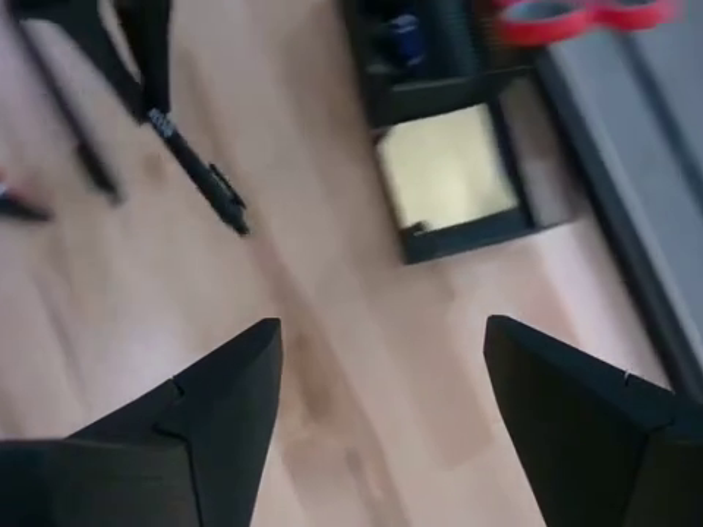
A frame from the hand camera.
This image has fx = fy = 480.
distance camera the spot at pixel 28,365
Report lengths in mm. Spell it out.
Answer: Two hundred sixty-four millimetres.
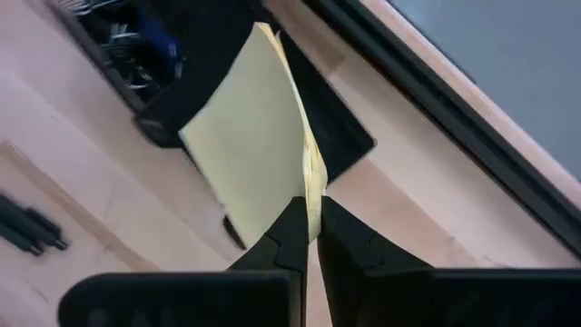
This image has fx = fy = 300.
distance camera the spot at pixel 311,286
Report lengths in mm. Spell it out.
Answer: Two hundred twenty-seven millimetres.
